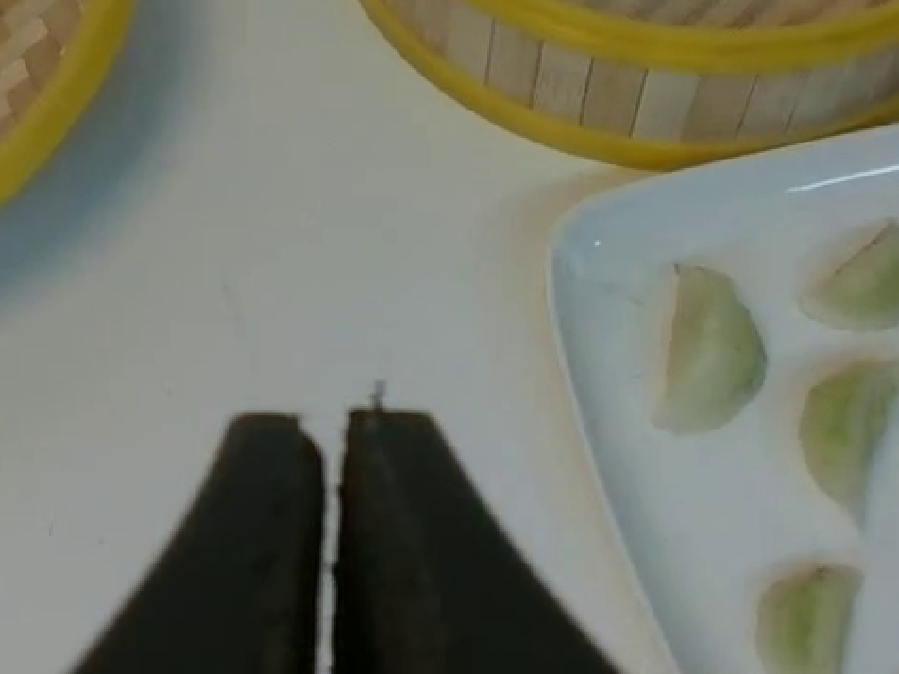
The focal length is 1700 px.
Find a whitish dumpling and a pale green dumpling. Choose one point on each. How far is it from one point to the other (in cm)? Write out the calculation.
Whitish dumpling: pixel (714, 359), depth ≈ 53.9 cm
Pale green dumpling: pixel (865, 293), depth ≈ 55.7 cm
Offset in the image plane ≈ 5.7 cm
Depth offset = 55.7 - 53.9 = 1.8 cm
Distance = √(offset in the image plane² + depth offset²) = √(5.7² + 1.8²) = 6.0 cm
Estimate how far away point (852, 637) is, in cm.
49.5
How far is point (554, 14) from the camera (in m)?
0.559
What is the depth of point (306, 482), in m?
0.103
